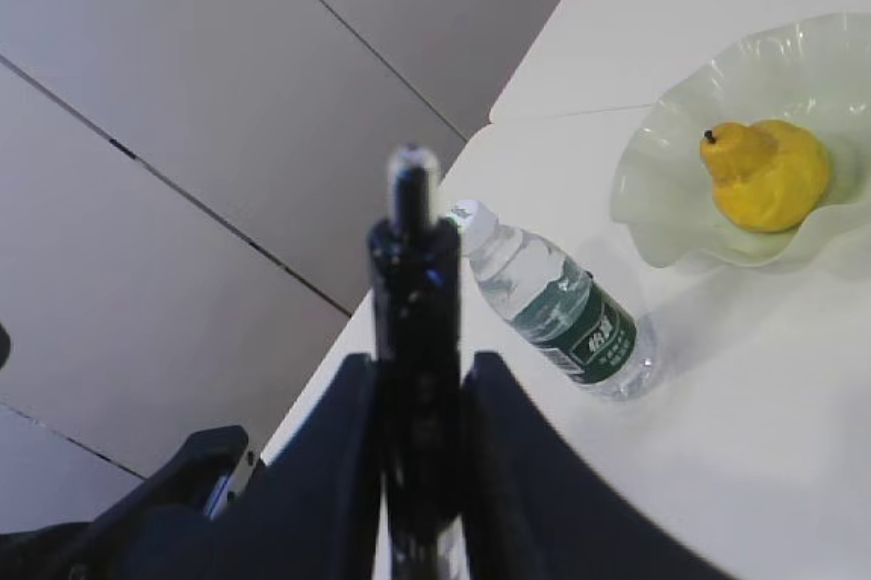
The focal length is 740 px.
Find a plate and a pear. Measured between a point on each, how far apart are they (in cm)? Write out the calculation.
Plate: at (649, 211), depth ~ 55.6 cm
Pear: at (762, 173), depth ~ 47.2 cm
Gap in the image plane ~ 5.1 cm
Depth gap = 55.6 - 47.2 = 8.4 cm
Straight-line distance = sqrt(gap in the image plane**2 + depth gap**2) = sqrt(5.1**2 + 8.4**2) = 9.8 cm
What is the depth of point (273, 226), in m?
1.161
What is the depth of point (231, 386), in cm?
116.4
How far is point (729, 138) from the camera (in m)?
0.469
